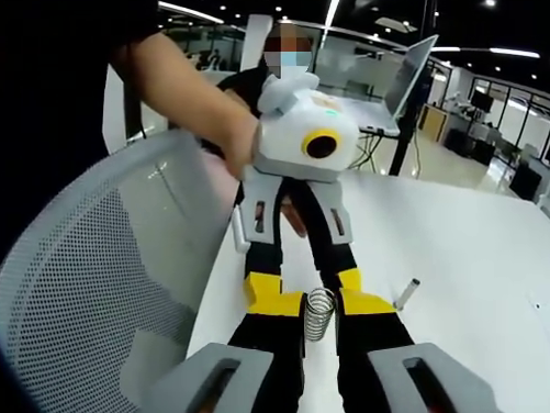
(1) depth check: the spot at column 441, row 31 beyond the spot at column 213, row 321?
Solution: Yes
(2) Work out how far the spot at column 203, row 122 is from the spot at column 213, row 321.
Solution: The spot at column 203, row 122 and the spot at column 213, row 321 sit about 22.3 centimeters from each other.
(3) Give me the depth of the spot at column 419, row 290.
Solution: The spot at column 419, row 290 has a depth from the camera of 28.0 centimeters.
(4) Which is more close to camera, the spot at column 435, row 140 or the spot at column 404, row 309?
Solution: Between the spot at column 435, row 140 and the spot at column 404, row 309, the one more in the foreground is the spot at column 404, row 309.
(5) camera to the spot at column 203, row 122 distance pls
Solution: The range from the camera to the spot at column 203, row 122 is 24.2 centimeters.
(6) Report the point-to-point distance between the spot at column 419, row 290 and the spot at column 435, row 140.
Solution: The distance from the spot at column 419, row 290 to the spot at column 435, row 140 is 538.2 centimeters.
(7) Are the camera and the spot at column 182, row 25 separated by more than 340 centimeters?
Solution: Yes
